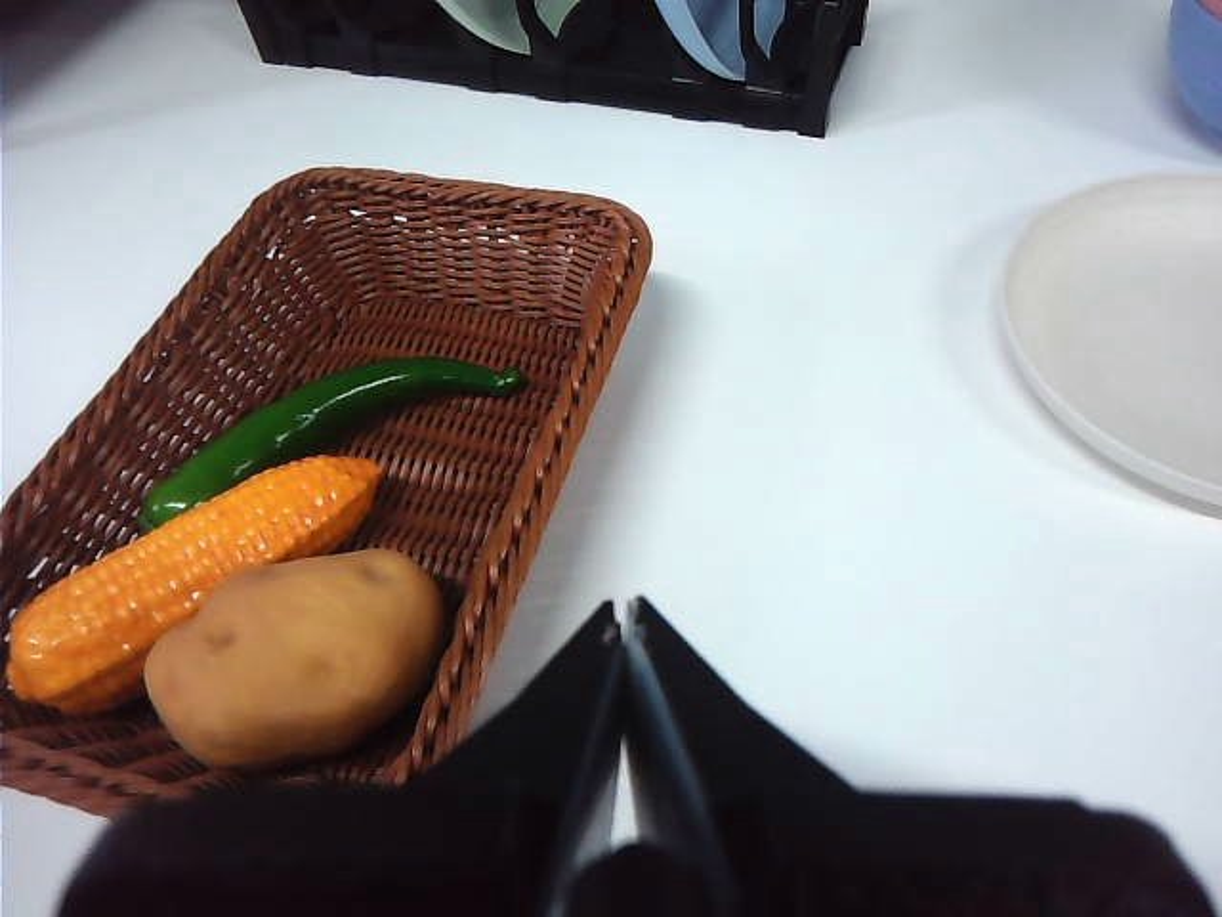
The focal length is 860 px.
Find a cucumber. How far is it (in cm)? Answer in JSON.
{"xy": [316, 426], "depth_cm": 36.2}
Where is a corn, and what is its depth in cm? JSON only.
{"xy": [193, 570], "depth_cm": 29.7}
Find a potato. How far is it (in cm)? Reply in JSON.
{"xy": [296, 656], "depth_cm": 26.3}
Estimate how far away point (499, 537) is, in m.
0.293
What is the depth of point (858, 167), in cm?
50.7
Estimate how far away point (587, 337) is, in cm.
34.6
